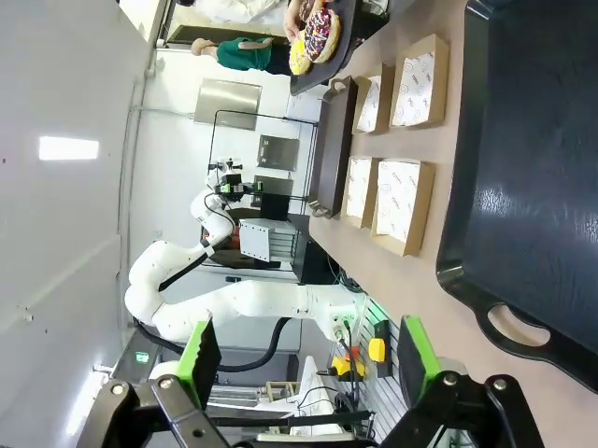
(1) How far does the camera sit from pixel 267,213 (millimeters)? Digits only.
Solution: 2678
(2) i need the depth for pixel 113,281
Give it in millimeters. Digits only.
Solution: 3807
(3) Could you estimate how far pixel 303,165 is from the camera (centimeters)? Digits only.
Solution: 468.1
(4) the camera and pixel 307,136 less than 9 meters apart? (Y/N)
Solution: Y
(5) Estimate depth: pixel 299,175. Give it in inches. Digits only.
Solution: 184.3
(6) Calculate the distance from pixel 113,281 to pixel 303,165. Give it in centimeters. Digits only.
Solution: 298.7
